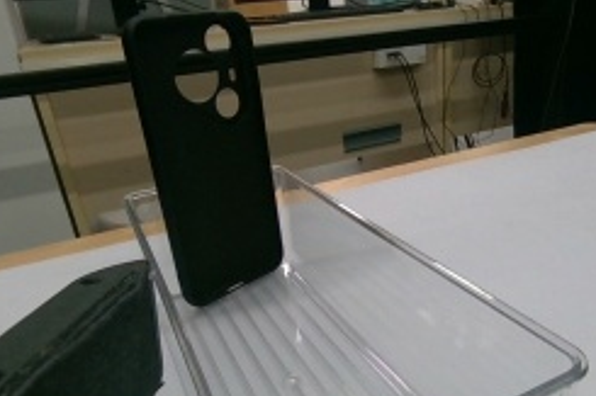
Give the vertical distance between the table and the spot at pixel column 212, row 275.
2.2 centimeters
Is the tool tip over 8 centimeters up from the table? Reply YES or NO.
YES
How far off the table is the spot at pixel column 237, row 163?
8.5 centimeters
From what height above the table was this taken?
17.2 centimeters
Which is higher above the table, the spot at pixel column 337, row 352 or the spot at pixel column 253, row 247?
the spot at pixel column 253, row 247
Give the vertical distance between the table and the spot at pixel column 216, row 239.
4.3 centimeters
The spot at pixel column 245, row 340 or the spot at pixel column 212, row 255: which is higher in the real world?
the spot at pixel column 212, row 255
